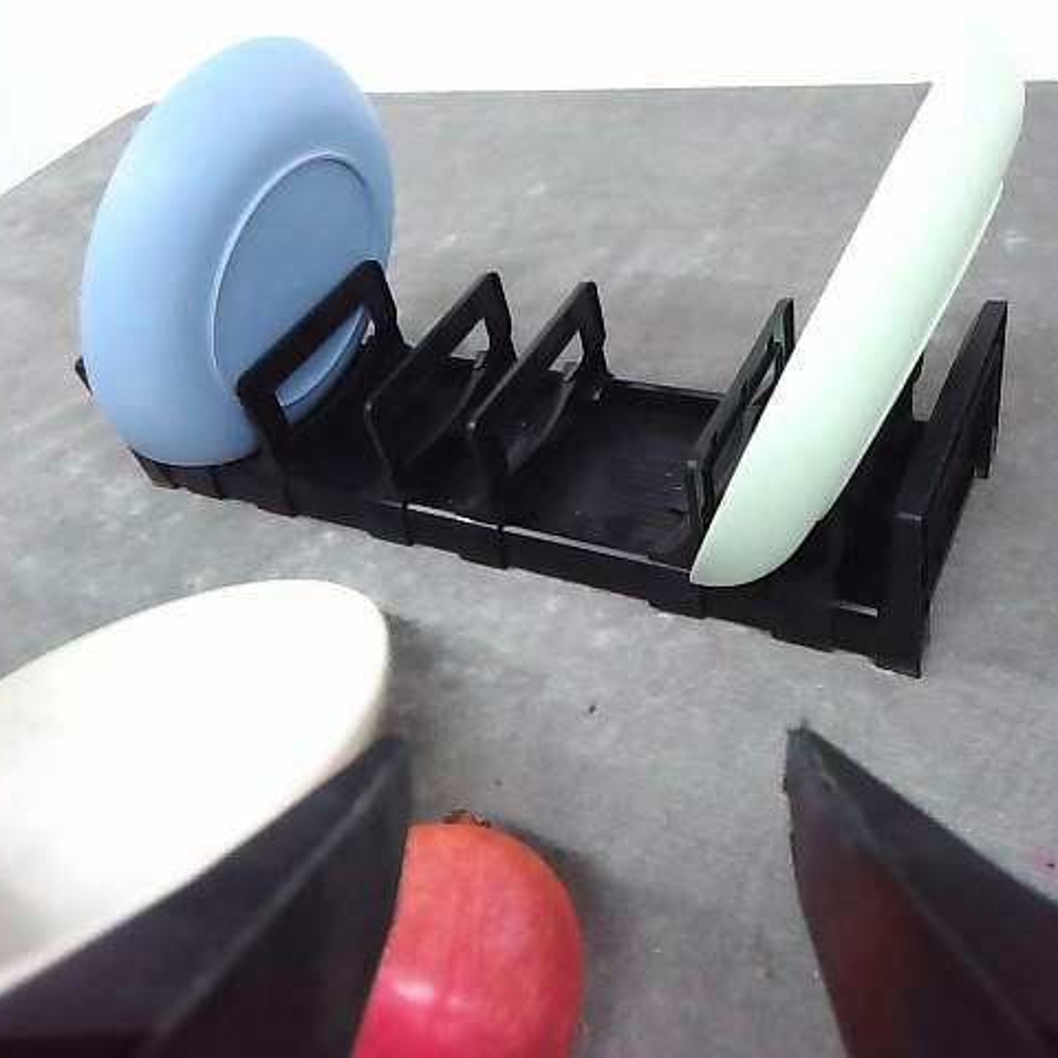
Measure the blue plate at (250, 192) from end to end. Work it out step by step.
Actual size: about 17.6 cm
Edge pixels: (107, 415), (346, 75)
Apparent size = sqrt((346 - 107)^2 + (415 - 75)^2) = 416 px
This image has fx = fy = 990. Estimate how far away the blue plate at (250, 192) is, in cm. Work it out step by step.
Depth = focal length * actual size / apparent size = 990 * 17.6 / 416 = 41.9 cm
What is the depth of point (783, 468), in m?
0.265
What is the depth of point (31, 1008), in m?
0.070
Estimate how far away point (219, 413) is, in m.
0.438
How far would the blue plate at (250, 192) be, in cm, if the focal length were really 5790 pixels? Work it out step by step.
Depth = focal length * actual size / apparent size = 5790 * 17.6 / 416 = 245.0 cm
